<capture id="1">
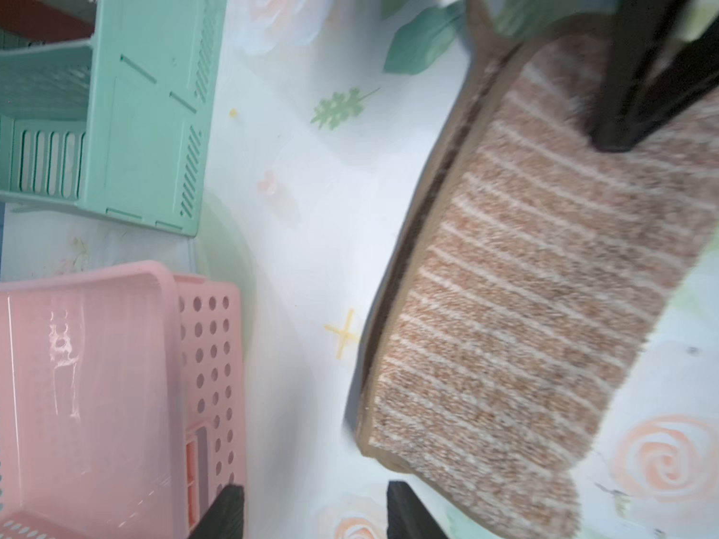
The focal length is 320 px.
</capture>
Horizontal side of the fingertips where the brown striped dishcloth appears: right
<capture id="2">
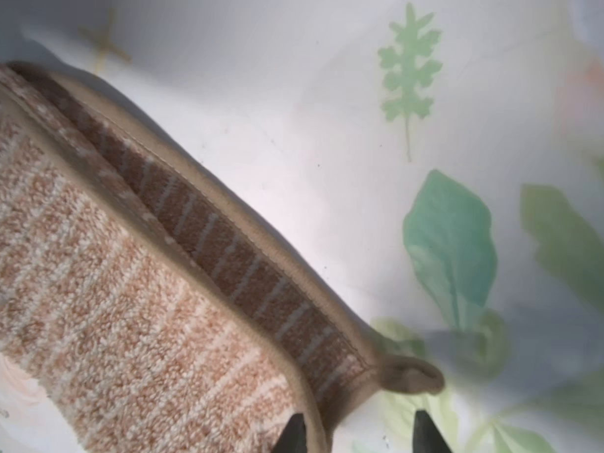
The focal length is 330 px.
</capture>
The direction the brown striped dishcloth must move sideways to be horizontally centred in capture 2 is right.
